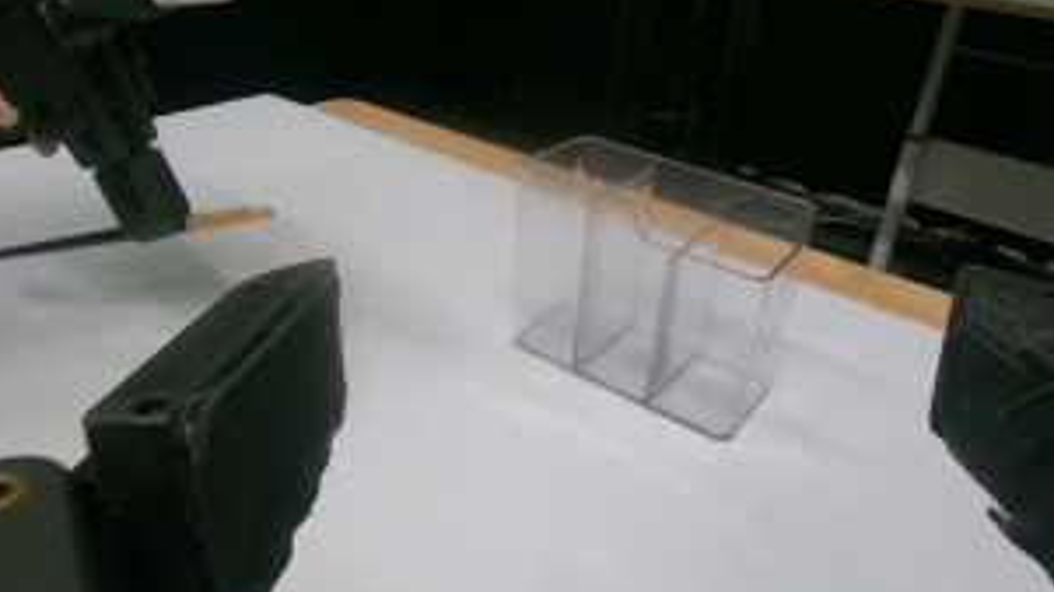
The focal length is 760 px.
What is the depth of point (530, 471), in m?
0.33
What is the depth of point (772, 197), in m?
0.35
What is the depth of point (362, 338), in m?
0.40
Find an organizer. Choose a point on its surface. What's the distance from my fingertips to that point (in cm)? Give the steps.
Where the fingertips would meet: pixel (622, 313), depth ≈ 11.2 cm
Organizer: pixel (681, 334), depth ≈ 33.8 cm
Forward = object depth − fingertip depth = 33.8 − 11.2 = 22.6 cm
Right of the fingertips ≈ 4.4 cm
Down from the fingertips ≈ 2.3 cm
Distance = √(forward² + right² + down²) = √(22.6² + 4.4² + 2.3²) = 23.1 cm
